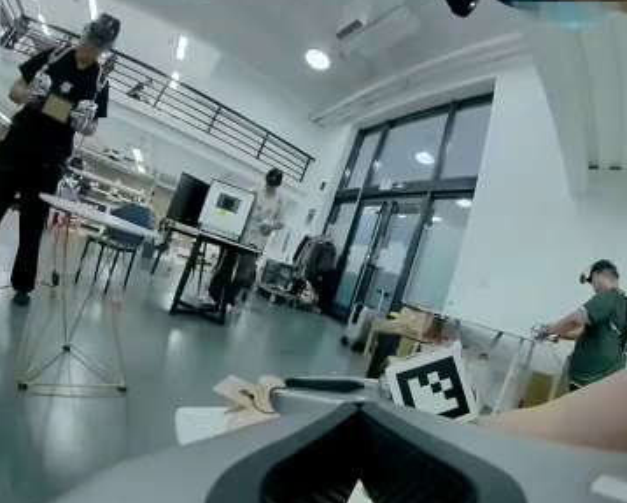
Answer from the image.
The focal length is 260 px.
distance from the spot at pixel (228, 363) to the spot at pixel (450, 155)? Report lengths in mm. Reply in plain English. Measured point to point, the spot at pixel (228, 363) and the spot at pixel (450, 155) are 4208 millimetres apart.
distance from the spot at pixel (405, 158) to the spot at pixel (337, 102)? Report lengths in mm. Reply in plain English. Measured point to point, the spot at pixel (405, 158) and the spot at pixel (337, 102) are 2892 millimetres apart.
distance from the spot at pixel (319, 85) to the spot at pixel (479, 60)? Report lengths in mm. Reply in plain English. Measured point to point, the spot at pixel (319, 85) and the spot at pixel (479, 60) are 3666 millimetres apart.
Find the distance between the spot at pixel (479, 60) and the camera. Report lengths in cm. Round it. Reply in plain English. The range from the camera to the spot at pixel (479, 60) is 328 centimetres.
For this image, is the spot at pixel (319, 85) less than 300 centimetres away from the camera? no
